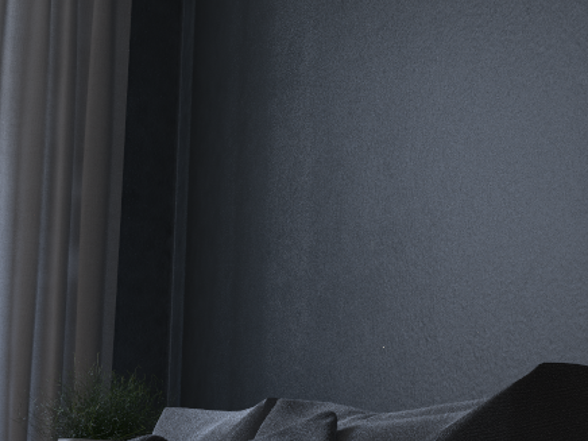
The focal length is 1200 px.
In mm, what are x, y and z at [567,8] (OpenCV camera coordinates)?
(392, -306, 1802)

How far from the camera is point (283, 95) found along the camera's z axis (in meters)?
3.16

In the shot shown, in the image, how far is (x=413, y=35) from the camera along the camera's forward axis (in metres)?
2.35

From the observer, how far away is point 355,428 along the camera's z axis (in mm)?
1588

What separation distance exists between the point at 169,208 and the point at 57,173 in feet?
1.60

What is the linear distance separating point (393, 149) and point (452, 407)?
1.03m

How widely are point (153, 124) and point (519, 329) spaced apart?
276cm

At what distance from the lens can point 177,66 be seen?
449cm

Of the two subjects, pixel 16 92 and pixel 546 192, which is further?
pixel 16 92

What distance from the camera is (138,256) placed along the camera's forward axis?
431 cm

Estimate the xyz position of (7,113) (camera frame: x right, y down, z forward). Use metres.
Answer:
(-0.99, -0.37, 4.08)

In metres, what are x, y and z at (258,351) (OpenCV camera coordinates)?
(-0.10, 0.35, 3.19)

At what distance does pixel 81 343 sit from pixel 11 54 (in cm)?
104

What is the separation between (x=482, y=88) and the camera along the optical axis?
2045mm

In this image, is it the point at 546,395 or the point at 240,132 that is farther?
the point at 240,132

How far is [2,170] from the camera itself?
4.02 meters

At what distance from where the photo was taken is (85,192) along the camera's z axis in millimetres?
4077

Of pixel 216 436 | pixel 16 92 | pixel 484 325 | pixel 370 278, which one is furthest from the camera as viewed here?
pixel 16 92

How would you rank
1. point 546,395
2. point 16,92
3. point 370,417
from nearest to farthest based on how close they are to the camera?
point 546,395 → point 370,417 → point 16,92

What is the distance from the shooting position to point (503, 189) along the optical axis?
6.36ft

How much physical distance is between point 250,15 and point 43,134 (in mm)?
929

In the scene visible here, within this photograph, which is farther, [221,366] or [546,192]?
[221,366]

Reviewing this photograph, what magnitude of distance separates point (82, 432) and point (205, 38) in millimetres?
1539
